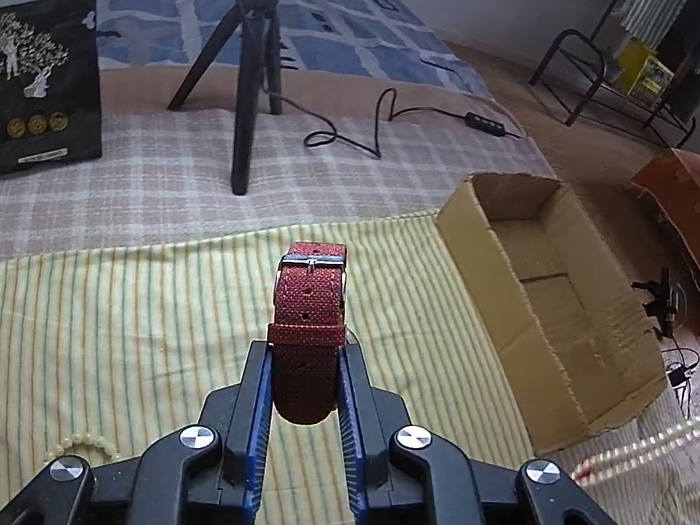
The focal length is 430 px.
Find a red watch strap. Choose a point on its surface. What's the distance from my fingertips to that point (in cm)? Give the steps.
Where the fingertips would meet: at (301, 358), depth ≈ 13.1 cm
Red watch strap: at (306, 334), depth ≈ 11.3 cm
Forward = object depth - fingertip depth = 11.3 - 13.1 = -1.8 cm
Right of the fingertips ≈ 0.1 cm
Down from the fingertips ≈ -1.2 cm
Distance = sqrt(forward^2 + right^2 + down^2) = sqrt((-1.8)^2 + 0.1^2 + (-1.2)^2) = 2.2 cm
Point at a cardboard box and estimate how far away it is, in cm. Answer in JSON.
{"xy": [560, 312], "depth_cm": 37.9}
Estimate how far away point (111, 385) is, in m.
0.242
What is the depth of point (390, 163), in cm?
45.6
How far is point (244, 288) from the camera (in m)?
0.312
